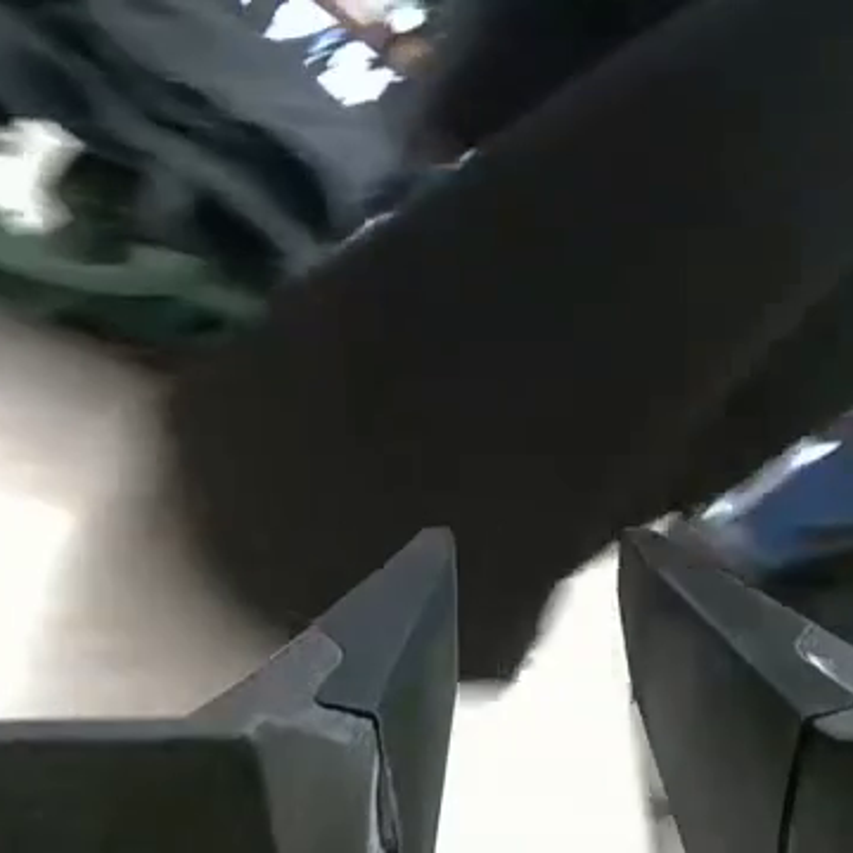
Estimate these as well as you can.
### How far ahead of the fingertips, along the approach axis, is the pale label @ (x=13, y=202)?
26.7 cm

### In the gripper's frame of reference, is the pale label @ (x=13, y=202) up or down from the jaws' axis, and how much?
Up by 3.6 cm

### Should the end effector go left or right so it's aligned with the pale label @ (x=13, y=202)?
Left

